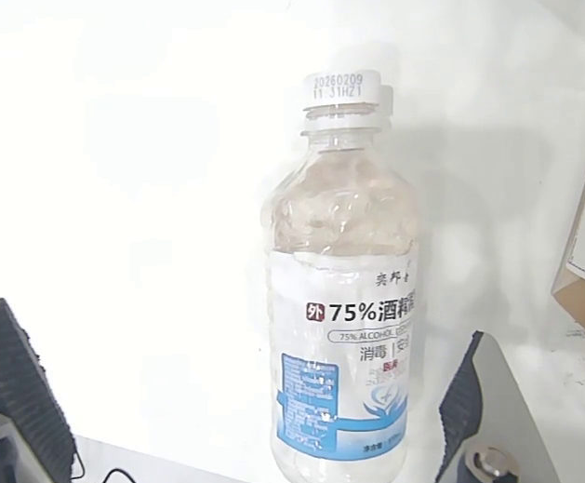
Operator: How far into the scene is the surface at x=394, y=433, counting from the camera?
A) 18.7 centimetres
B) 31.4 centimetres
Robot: A
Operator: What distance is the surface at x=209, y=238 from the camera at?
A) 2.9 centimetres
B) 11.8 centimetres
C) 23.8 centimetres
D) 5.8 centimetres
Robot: C
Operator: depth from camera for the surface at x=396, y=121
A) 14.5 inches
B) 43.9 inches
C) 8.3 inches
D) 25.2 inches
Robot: C
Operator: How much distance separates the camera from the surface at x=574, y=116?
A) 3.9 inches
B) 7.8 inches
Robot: B
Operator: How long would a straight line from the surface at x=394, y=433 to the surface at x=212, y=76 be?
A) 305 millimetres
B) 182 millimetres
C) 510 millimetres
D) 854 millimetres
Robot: B
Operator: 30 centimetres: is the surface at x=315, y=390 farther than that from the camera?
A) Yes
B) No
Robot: B
